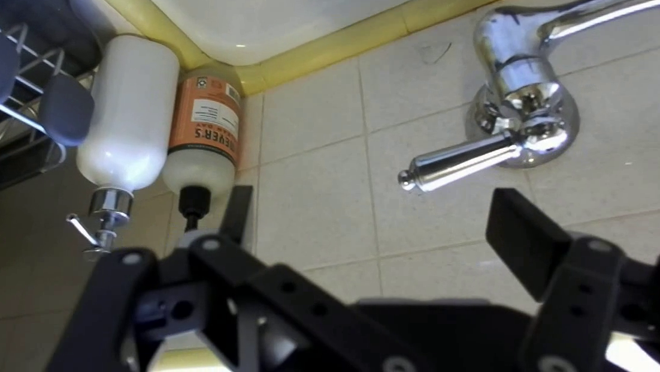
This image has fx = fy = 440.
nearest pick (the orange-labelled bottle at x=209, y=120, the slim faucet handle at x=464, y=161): the slim faucet handle
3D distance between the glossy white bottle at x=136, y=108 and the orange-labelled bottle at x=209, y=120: 0.067 meters
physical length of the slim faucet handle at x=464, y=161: 0.063 meters
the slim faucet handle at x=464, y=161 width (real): 0.017 meters
